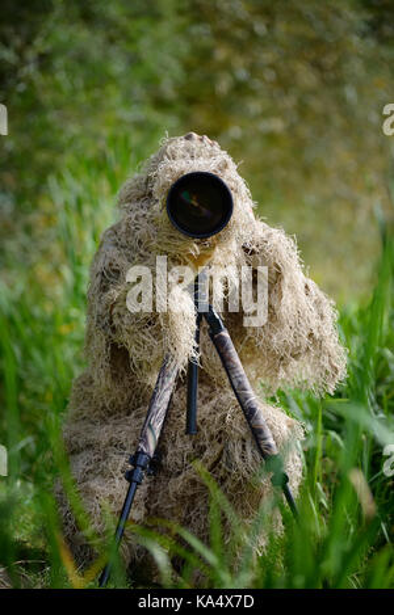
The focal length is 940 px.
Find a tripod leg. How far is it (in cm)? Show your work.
Pixel: (143, 449)
Opposite edges: (101, 585), (170, 359)
Span in the image = sqrt((170 - 101)^2 + (585 - 359)^2) = 236 px
Actual span: about 50.3 cm
Depth = focal length * actual span / span in the image = 940 * 50.3 / 236 = 200.3 cm
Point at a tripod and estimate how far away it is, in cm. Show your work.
Pixel: (191, 412)
Opposite edges: (104, 585), (227, 331)
Span in the image = sqrt((227 - 104)^2 + (585 - 331)^2) = 282 px
Actual span: about 60.5 cm
Depth = focal length * actual span / span in the image = 940 * 60.5 / 282 = 201.7 cm
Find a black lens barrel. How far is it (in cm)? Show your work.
Pixel: (200, 205)
Opposite edges: (187, 173), (212, 235)
Span in the image = sqrt((212 - 187)^2 + (235 - 173)^2) = 67 px
Actual span: about 13.8 cm
Depth = focal length * actual span / span in the image = 940 * 13.8 / 67 = 193.6 cm
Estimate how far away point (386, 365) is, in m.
2.85
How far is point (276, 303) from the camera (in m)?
2.17
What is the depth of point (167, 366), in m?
2.04
